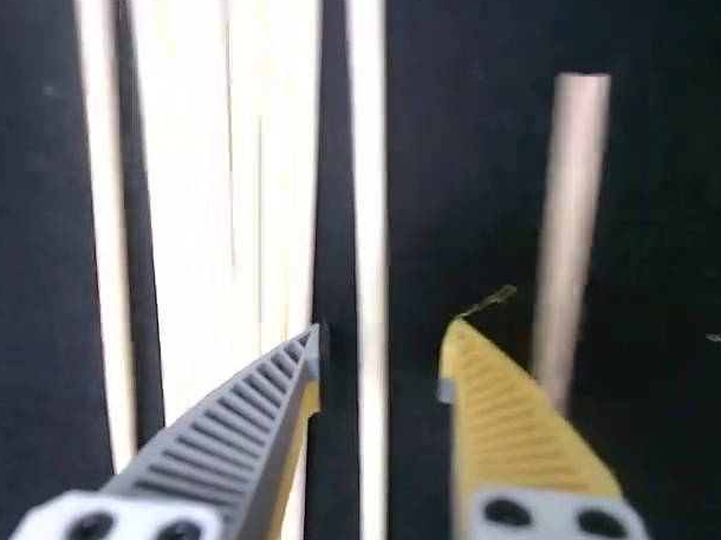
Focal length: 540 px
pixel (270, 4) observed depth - 4.1 inches
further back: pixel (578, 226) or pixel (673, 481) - Pixel (673, 481)
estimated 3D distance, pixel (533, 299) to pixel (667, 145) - 1.6 inches
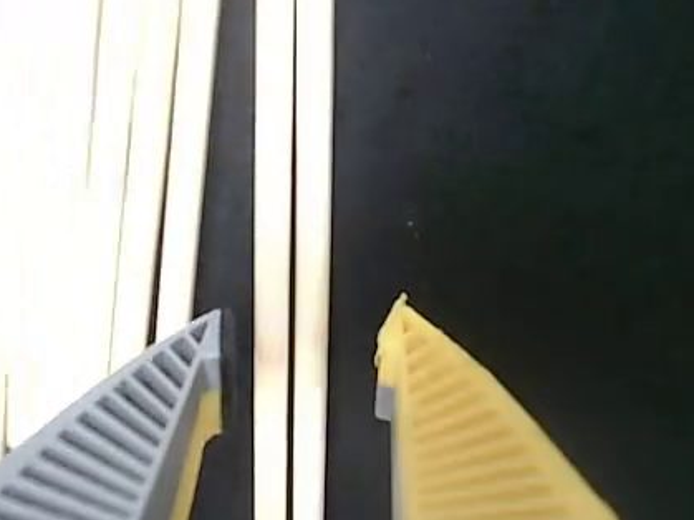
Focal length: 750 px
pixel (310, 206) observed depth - 4.9 inches
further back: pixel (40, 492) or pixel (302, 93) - Pixel (302, 93)
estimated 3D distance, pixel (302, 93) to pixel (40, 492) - 2.7 inches
